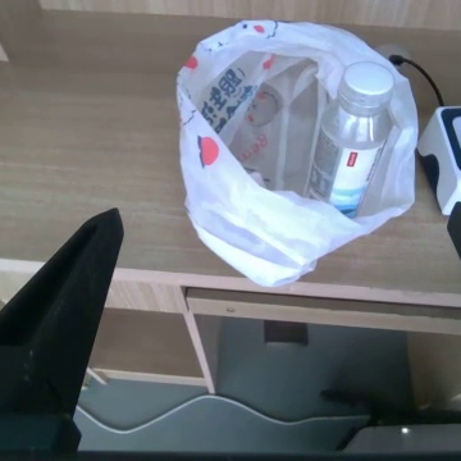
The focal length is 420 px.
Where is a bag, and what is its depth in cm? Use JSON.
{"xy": [260, 74], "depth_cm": 54.0}
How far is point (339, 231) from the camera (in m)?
0.40
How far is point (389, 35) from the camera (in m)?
0.67
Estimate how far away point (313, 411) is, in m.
1.03
